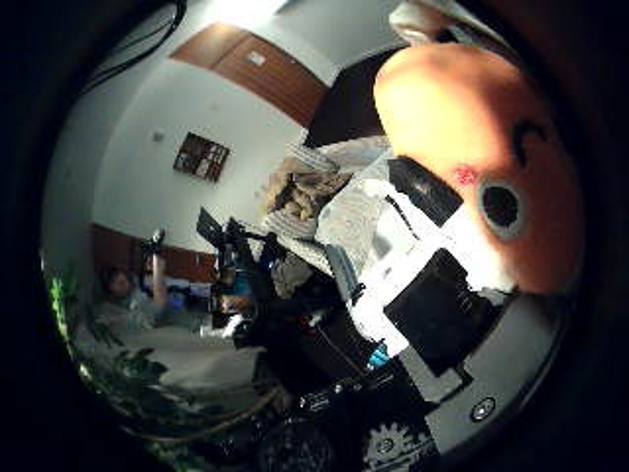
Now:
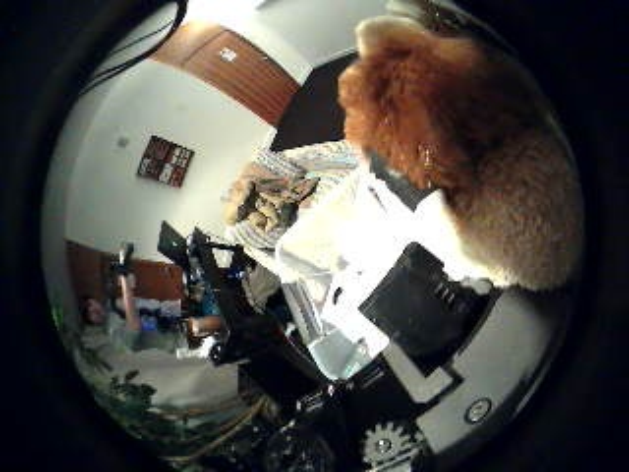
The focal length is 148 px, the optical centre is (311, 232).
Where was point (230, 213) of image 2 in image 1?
[268, 202]
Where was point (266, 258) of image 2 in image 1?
[298, 247]
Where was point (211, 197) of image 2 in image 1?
[246, 192]
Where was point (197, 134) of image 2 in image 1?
[231, 133]
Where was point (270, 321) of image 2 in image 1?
[298, 308]
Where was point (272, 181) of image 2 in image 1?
[306, 175]
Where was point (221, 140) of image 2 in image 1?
[254, 139]
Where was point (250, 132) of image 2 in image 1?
[282, 132]
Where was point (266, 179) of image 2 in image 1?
[300, 173]
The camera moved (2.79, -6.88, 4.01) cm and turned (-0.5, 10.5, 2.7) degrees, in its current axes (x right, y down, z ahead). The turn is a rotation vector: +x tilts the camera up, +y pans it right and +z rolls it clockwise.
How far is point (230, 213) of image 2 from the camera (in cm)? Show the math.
Match in image 1: (268, 202)
Lens distortion: small
Without the rotation = (268, 202) rotated by (0.5, -10.5, -2.7) degrees = (235, 201)
Shift in y = 201 − 213 = -12 px
Pixels from centre = 201 − 232 = -31 px
Depth = (focal length × move down − pixels from centre × move ahead) ÷ shift = (148 × (-6.88) − (-31) × 4.01) ÷ (-12) = (-1018.24 − (-124.31)) ÷ (-12) = -893.93 ÷ (-12) = 74.5 cm
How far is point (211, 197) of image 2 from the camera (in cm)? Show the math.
Match in image 1: (246, 192)
Lens distortion: too large to triangulate
Depth by eye ≈ 192.9 cm
